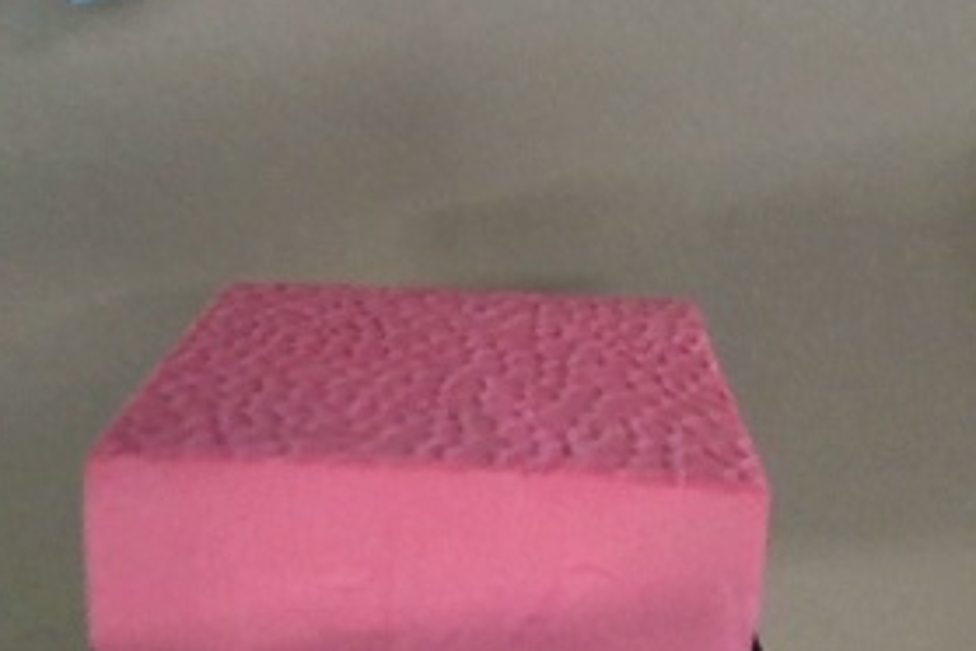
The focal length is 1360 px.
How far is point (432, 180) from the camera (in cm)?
21.3
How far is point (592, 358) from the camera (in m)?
0.146
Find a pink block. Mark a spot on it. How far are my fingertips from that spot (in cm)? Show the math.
Where the fingertips would meet: at (433, 635), depth ~ 16.4 cm
Pink block: at (425, 547), depth ~ 11.5 cm
Ahead = object depth - fingertip depth = 11.5 - 16.4 = -4.9 cm
Right of the fingertips ~ 0.2 cm
Down from the fingertips ~ -2.5 cm
Straight-line distance = sqrt(ahead**2 + right**2 + down**2) = sqrt((-4.9)**2 + 0.2**2 + (-2.5)**2) = 5.5 cm
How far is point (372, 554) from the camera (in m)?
0.115
